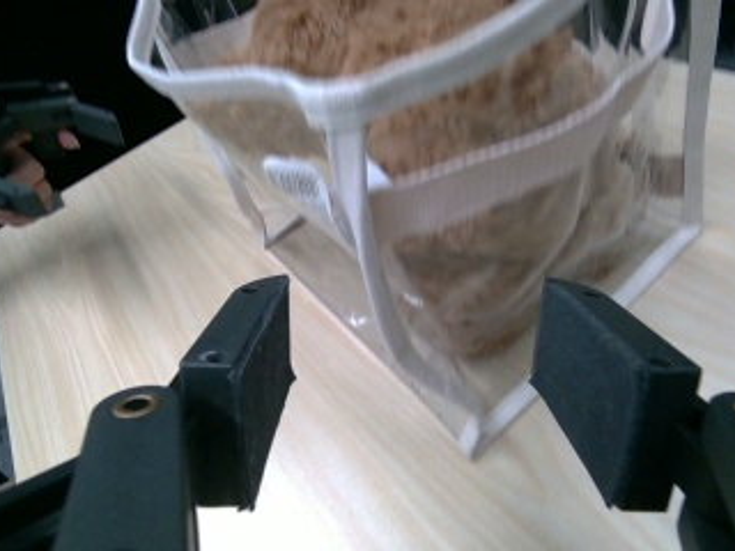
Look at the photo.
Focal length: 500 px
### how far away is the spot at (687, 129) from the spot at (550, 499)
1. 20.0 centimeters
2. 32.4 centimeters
1. 20.0 centimeters

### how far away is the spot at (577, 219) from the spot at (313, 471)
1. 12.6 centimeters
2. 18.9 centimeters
2. 18.9 centimeters

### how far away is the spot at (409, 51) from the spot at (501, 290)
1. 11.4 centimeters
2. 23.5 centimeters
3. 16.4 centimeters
1. 11.4 centimeters

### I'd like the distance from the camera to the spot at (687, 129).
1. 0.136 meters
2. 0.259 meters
2. 0.259 meters

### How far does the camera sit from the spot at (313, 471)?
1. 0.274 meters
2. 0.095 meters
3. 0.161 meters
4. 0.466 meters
1. 0.274 meters

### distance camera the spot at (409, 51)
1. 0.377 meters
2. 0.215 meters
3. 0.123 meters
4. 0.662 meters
2. 0.215 meters

